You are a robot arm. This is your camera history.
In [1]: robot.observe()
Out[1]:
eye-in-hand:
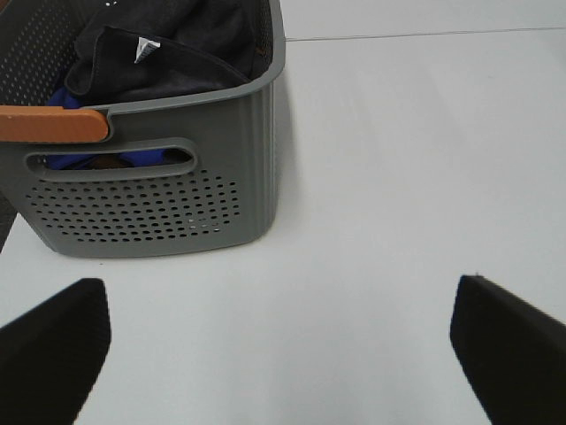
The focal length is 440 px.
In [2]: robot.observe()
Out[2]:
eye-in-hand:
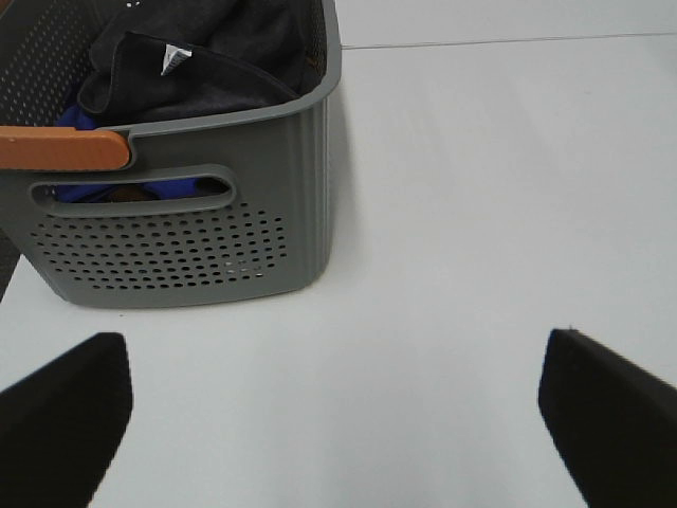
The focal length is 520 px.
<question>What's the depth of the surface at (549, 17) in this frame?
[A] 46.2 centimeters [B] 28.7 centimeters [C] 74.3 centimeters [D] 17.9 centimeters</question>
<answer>C</answer>
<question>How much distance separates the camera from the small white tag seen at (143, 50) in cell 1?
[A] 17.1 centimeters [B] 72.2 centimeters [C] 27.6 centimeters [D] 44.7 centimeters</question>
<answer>D</answer>
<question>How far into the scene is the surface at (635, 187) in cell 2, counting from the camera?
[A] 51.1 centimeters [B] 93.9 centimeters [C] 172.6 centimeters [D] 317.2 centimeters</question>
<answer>A</answer>
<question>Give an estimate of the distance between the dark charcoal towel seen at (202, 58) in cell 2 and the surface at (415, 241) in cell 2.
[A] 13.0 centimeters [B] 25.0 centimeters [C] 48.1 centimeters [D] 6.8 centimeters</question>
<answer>B</answer>
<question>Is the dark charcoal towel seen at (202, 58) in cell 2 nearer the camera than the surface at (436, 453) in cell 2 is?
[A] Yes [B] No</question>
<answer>B</answer>
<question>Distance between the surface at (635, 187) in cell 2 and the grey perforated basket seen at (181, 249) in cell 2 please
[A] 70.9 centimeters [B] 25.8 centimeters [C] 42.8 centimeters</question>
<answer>C</answer>
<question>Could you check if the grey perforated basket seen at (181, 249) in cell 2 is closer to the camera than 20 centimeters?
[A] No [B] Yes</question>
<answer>A</answer>
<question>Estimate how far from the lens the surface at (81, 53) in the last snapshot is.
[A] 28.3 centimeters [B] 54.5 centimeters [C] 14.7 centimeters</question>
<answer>B</answer>
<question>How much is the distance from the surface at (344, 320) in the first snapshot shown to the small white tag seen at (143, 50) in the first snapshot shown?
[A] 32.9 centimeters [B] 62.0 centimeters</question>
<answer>A</answer>
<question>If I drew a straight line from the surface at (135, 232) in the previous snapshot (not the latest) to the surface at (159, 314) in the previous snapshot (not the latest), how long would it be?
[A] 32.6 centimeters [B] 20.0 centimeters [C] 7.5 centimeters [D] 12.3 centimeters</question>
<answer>C</answer>
